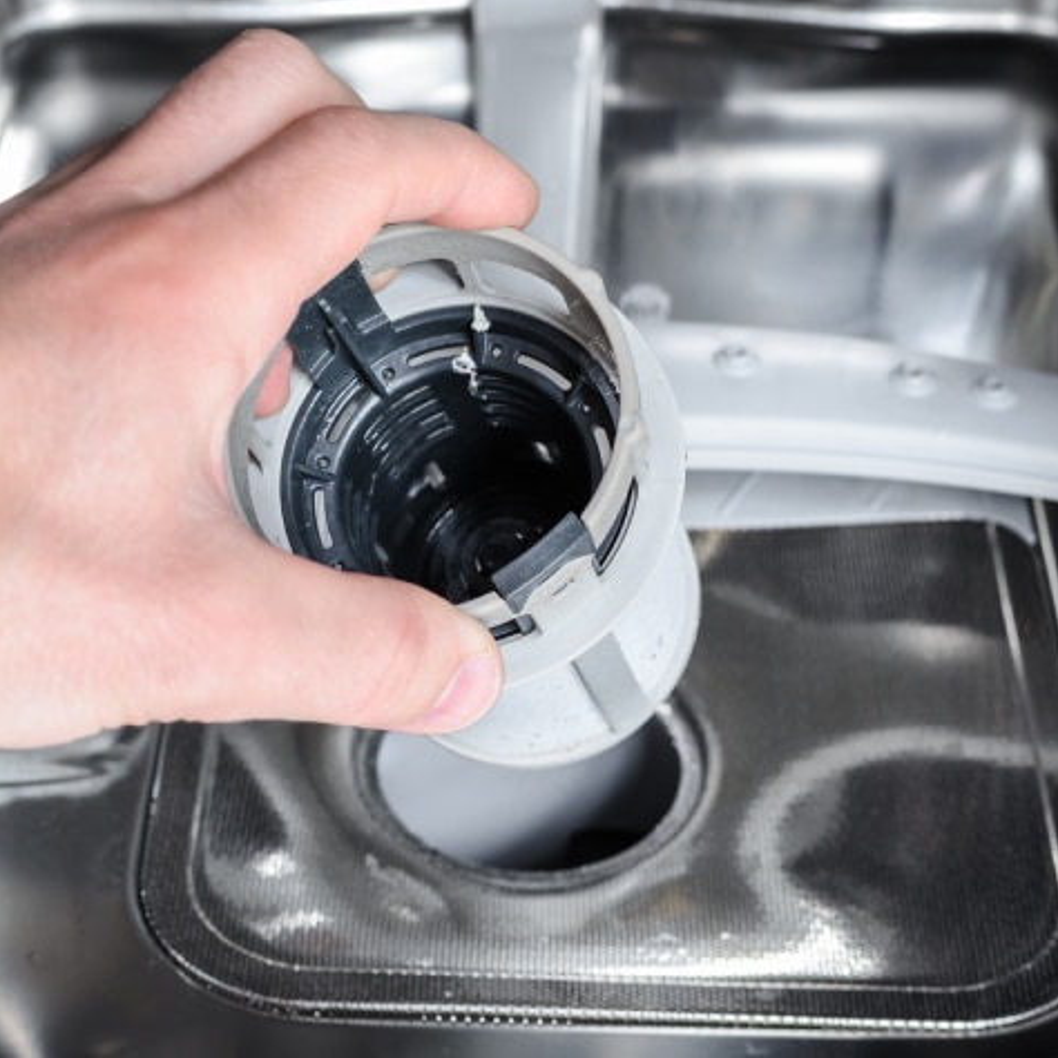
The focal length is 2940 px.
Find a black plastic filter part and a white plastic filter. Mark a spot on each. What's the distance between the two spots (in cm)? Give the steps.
Black plastic filter part: pixel (438, 438), depth ≈ 65.0 cm
White plastic filter: pixel (579, 597), depth ≈ 58.8 cm
Offset across the image ≈ 4.2 cm
Depth offset = 65.0 - 58.8 = 6.2 cm
Straight-line distance = sqrt(offset across the image^2 + depth offset^2) = sqrt(4.2^2 + 6.2^2) = 7.5 cm
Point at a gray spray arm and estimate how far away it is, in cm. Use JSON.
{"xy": [945, 422], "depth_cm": 73.2}
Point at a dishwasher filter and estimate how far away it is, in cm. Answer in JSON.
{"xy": [748, 844], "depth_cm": 69.9}
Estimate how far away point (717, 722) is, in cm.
72.6
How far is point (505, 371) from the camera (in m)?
0.626
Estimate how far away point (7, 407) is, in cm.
54.4
